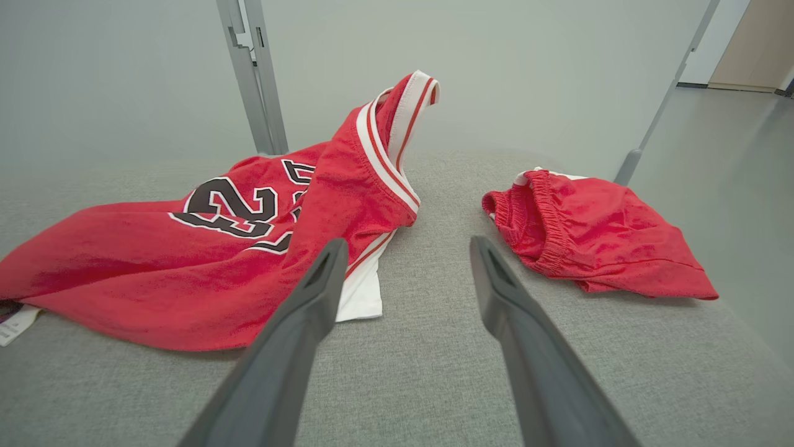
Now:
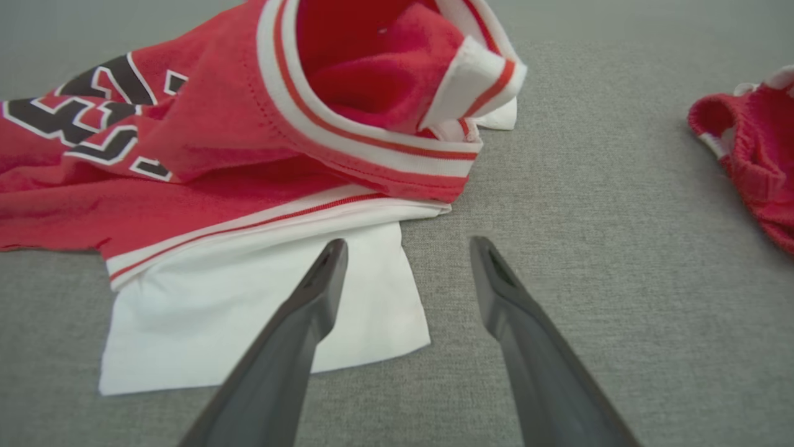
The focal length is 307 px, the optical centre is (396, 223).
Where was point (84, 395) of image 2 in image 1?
[76, 400]
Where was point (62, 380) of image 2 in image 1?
[60, 393]
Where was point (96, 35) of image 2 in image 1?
[85, 171]
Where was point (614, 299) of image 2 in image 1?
[429, 305]
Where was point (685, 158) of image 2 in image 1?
[481, 228]
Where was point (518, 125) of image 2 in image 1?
hidden
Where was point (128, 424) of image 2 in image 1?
[109, 413]
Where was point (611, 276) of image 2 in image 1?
[428, 293]
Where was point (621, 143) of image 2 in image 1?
[444, 223]
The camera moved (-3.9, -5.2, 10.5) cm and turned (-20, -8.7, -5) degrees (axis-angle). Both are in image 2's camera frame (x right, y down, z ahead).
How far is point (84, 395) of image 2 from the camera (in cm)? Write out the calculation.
Match in image 1: (76, 400)
Lens distortion: too large to triangulate
Estimated depth ≈ 12.3 cm
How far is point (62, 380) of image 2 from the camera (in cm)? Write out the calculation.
Match in image 1: (60, 393)
Lens distortion: too large to triangulate
Estimated depth ≈ 12.5 cm
